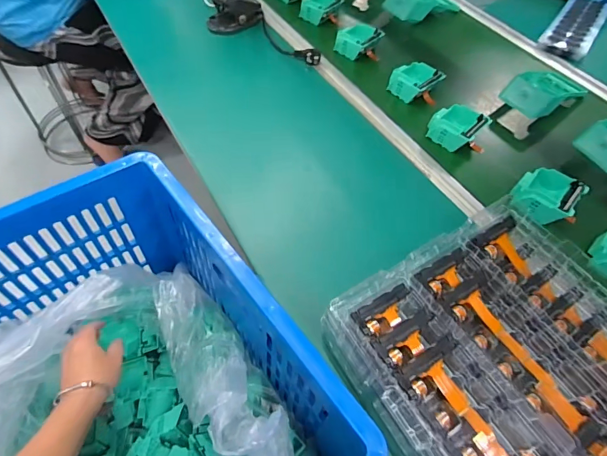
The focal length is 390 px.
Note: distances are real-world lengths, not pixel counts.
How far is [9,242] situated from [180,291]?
0.22 metres

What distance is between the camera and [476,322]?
40.3cm

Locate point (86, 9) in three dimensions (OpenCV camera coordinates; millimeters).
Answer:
(-664, -666, 1181)

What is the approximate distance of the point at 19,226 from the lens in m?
0.48

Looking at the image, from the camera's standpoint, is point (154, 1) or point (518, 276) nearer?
point (518, 276)

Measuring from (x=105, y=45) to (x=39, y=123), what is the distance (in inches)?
25.11

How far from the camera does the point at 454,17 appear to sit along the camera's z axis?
0.96 meters

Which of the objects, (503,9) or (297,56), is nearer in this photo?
(297,56)

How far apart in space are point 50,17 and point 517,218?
4.453ft

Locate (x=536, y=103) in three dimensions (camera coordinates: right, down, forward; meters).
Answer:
(0.410, -0.219, 0.681)

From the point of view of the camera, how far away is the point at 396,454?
0.39 metres

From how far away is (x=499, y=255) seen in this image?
44.7cm

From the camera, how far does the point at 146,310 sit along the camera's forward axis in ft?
2.08

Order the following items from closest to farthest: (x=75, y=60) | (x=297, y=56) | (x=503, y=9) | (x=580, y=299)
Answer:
(x=580, y=299) → (x=297, y=56) → (x=503, y=9) → (x=75, y=60)

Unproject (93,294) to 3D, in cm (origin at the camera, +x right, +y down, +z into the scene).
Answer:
(-30.5, 9.6, 56.1)

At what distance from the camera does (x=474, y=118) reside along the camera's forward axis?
2.192 ft

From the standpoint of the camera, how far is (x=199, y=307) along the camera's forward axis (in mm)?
593

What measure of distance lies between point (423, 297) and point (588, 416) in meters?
0.18

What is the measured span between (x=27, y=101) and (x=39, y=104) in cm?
3.9

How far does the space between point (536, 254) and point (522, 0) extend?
2.981 ft

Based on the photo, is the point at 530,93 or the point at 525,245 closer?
the point at 525,245

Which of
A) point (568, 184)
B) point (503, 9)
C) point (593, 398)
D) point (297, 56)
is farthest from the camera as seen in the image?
point (503, 9)

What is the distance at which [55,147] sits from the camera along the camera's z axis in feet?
5.56
